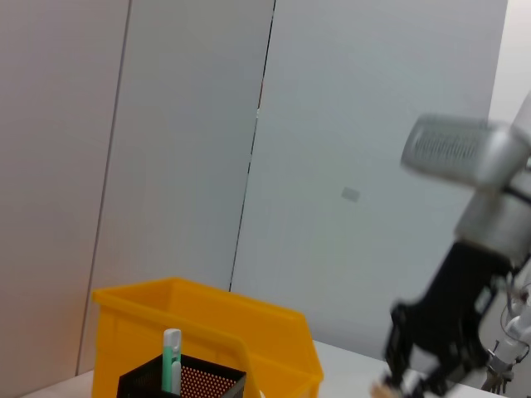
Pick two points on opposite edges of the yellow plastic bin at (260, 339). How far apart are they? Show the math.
Real span ≈ 22.3 cm
Edge pixels: (97, 338), (311, 338)
Apparent span = 311 - 97 = 214 px
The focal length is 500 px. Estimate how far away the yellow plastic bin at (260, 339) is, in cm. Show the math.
Depth = focal length × real span / apparent span = 500 × 22.3 / 214 = 52.1 cm
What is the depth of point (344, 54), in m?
0.883
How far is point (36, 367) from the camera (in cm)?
53.1
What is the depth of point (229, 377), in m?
0.401
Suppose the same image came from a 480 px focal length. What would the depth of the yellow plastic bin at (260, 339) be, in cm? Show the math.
Depth = focal length × real span / apparent span = 480 × 22.3 / 214 = 50.0 cm
